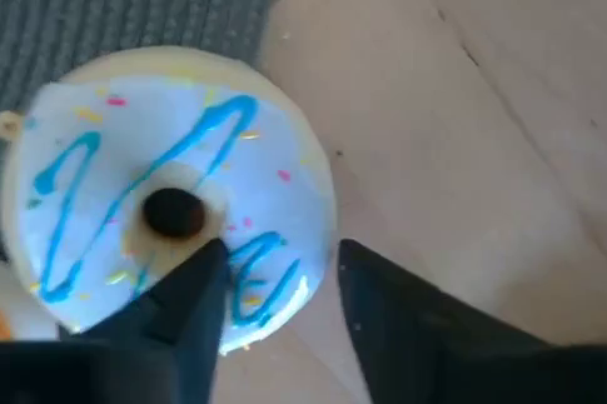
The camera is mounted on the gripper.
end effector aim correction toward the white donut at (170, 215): Left by 3.1 centimeters and up by 1.6 centimeters.
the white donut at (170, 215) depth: 10.1 centimeters.
